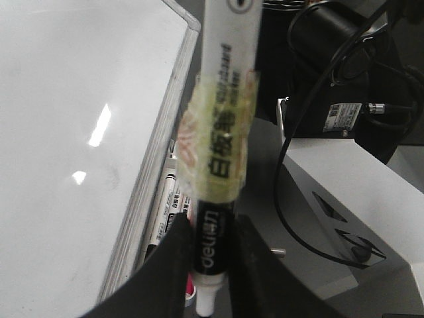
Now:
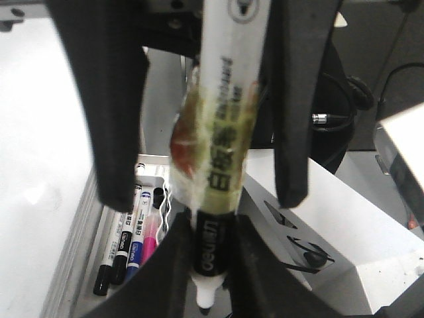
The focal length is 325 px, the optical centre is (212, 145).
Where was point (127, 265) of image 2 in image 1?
hidden
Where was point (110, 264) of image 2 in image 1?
[158, 244]
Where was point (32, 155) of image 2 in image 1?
[93, 136]
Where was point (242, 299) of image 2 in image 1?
on the gripper
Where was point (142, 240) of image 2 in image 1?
hidden
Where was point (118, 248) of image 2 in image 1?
[165, 229]
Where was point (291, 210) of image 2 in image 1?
[340, 202]
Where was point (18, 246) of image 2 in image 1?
[81, 221]
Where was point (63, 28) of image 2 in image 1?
moved
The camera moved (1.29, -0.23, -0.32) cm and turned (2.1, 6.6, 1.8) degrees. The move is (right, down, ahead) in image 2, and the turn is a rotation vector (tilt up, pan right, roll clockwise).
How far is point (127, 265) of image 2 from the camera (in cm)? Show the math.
Match in image 1: hidden, so can't triangulate
Estimated depth ≈ 39.9 cm
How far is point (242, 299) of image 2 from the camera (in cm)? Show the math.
Match in image 1: it moves with the camera, so can't triangulate
Estimated depth ≈ 8.3 cm
